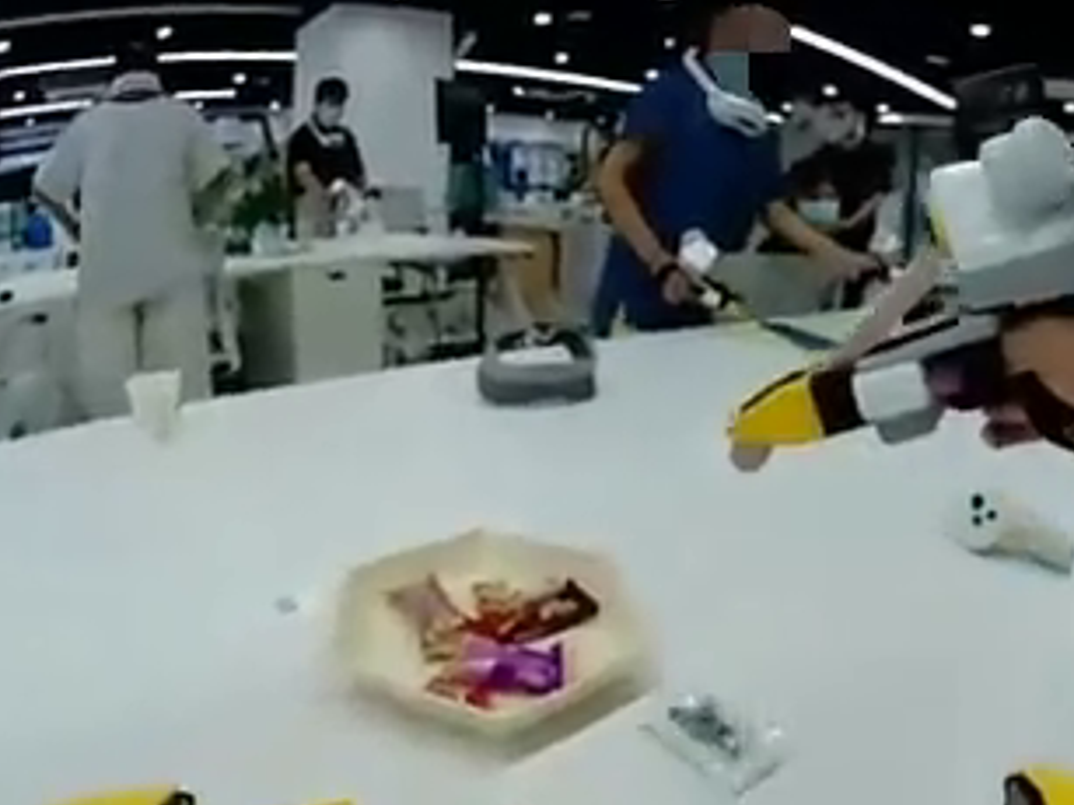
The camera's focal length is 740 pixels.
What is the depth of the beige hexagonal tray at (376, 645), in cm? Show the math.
Physical size: about 20.2 cm
Edge pixels: (337, 633), (645, 633)
Size in pixels = 645 - 337 = 308 px
Distance = focal length * physical size / size in pixels = 740 * 20.2 / 308 = 48.5 cm
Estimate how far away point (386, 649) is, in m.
0.464
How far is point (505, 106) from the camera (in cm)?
568.4
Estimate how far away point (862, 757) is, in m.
0.388
